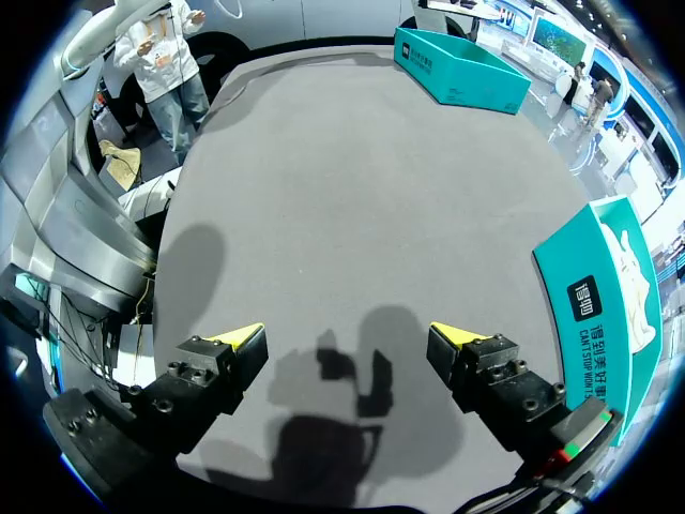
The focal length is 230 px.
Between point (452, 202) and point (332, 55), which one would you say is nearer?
point (452, 202)

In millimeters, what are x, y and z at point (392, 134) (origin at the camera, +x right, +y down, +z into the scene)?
(85, -214, 389)

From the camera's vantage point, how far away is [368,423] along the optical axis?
0.640 ft

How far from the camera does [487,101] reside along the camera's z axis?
1.415ft

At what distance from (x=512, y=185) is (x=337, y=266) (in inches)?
14.01

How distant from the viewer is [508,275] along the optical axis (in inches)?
10.37

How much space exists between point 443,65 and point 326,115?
1.012 feet

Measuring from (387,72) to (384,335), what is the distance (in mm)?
712

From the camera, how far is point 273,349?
0.235 metres

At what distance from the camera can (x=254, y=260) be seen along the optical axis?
0.932 ft

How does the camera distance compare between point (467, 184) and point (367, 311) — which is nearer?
point (367, 311)

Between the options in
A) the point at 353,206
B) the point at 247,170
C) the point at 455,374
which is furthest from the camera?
the point at 247,170

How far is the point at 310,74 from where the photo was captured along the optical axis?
0.540 meters

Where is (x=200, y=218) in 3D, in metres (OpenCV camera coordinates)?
(-0.242, -0.046, 0.318)

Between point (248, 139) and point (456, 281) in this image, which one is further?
point (248, 139)

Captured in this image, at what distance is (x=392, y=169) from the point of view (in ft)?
1.137

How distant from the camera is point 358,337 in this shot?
241mm

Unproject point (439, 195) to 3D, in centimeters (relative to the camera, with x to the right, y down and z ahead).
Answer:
(14.1, -7.9, 32.3)

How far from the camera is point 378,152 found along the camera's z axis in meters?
0.365

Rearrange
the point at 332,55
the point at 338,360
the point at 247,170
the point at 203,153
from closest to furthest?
the point at 338,360 → the point at 247,170 → the point at 203,153 → the point at 332,55

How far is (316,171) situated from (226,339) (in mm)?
310

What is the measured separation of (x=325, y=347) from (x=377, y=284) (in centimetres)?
9.6

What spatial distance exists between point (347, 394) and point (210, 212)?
0.333 meters
